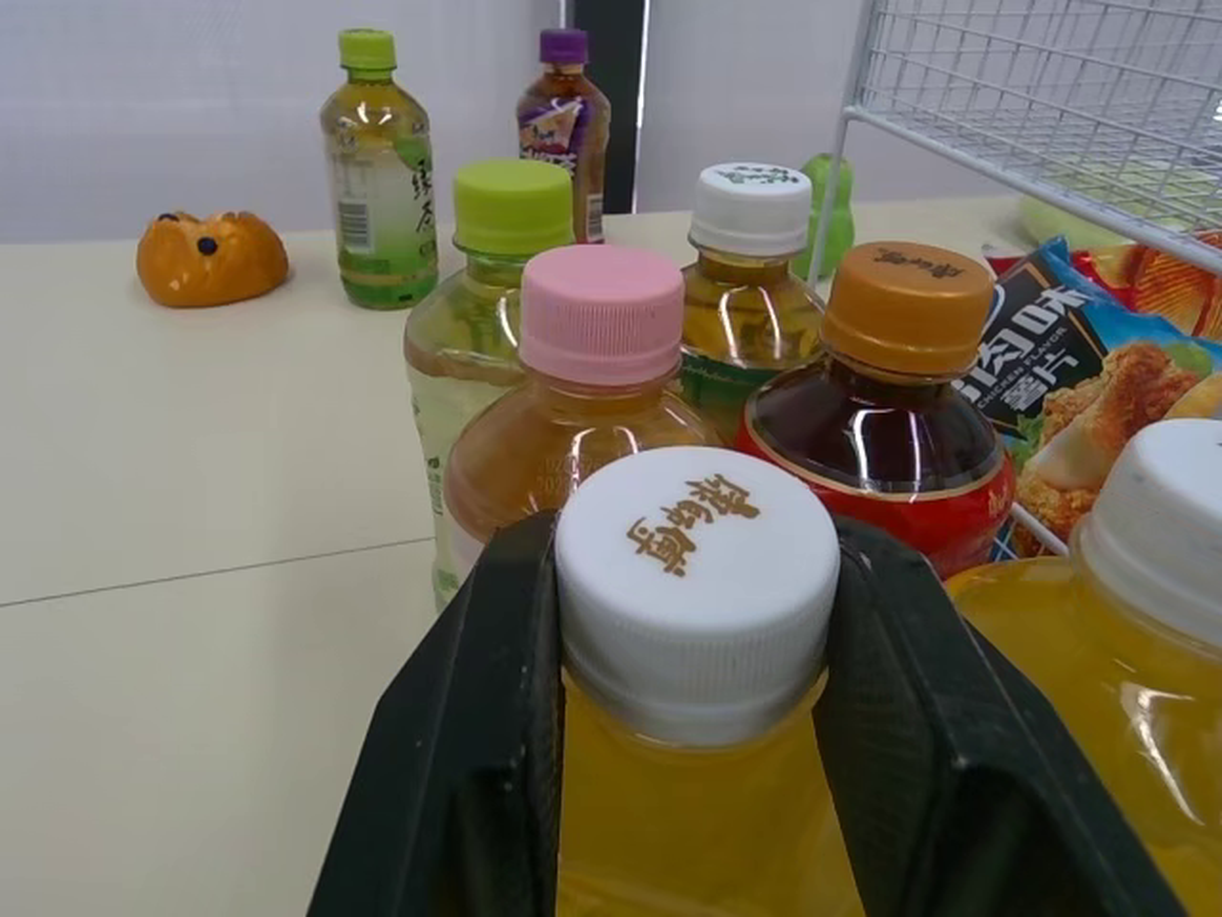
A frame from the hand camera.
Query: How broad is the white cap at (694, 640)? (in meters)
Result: approx. 0.028 m
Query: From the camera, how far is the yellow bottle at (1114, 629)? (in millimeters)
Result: approx. 94 mm
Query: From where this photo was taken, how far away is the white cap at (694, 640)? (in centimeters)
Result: approx. 7.2 cm
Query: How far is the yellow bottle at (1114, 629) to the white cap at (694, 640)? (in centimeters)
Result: approx. 6.0 cm
